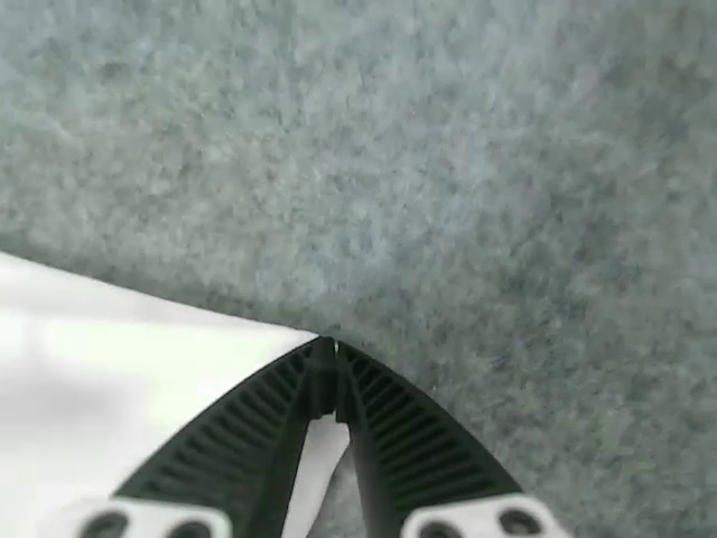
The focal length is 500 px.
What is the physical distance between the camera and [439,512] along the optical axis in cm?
7.4

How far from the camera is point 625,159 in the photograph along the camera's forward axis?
0.126m

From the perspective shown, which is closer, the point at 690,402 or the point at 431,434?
the point at 431,434

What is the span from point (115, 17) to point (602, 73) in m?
0.119

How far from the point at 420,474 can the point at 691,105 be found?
111mm

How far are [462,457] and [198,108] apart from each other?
99 mm

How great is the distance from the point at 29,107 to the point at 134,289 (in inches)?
2.01

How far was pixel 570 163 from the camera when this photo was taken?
12.6cm

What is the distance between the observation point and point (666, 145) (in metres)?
0.126

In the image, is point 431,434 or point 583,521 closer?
point 431,434

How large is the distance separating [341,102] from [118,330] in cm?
7.8

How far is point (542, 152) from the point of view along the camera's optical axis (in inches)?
4.94

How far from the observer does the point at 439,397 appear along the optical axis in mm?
129

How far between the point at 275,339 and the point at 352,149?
0.051 m

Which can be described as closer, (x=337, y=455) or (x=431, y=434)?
(x=431, y=434)

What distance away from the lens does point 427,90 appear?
124mm

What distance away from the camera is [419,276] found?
0.127m

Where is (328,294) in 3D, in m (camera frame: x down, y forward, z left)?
(0.006, 0.127, 0.010)

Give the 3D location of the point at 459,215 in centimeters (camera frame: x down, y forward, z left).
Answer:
(-1.3, 12.6, -2.3)

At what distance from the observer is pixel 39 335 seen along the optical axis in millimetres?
123

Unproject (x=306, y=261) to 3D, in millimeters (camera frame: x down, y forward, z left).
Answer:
(-2, 126, 16)
